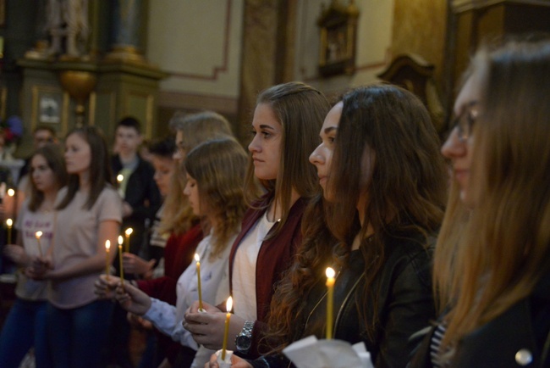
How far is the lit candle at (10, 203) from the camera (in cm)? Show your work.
Opposite edges: (9, 188), (9, 217)
Actual span ≈ 19.9 cm
Span in the image = 217 - 188 = 29 px
Focal length ≈ 690 px
Depth = focal length · actual span / span in the image = 690 · 19.9 / 29 = 473.5 cm
